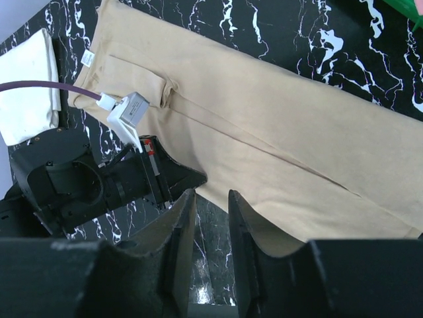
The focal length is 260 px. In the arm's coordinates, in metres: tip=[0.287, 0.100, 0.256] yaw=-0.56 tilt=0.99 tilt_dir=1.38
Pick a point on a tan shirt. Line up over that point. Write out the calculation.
Tan shirt: at (264, 132)
Going straight down, the gripper lands at: (296, 178)
Offset right in the picture ≈ -0.045 m
Offset up in the picture ≈ 0.066 m
Picture right, in the arm's axes = (cos(yaw), sin(yaw)) = (cos(-0.56), sin(-0.56)) = (0.847, -0.531)
Picture up, in the arm's axes = (-sin(yaw), cos(yaw)) = (0.531, 0.847)
Move = offset right × picture right + offset up × picture up = -0.045 × (0.847, -0.531) + 0.066 × (0.531, 0.847) = (-0.003, 0.080) m
New position = tip + move = (0.287, 0.100) + (-0.003, 0.080) = (0.284, 0.180) m
Distance to move = √((-0.003)² + 0.080²) = 0.080 m
Already lined up (within 0.02 m)? 0.080 ≥ 0.02, so no
